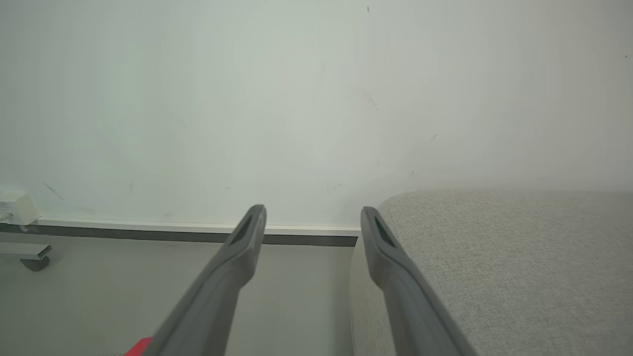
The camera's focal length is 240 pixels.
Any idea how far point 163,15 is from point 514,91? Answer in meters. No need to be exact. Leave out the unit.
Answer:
0.73
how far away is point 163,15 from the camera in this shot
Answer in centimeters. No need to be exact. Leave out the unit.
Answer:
45
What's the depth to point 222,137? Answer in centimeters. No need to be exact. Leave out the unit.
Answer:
58
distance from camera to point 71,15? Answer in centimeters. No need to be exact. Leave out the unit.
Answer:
45
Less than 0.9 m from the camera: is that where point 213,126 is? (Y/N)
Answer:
Y
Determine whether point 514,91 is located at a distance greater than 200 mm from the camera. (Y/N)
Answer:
Y
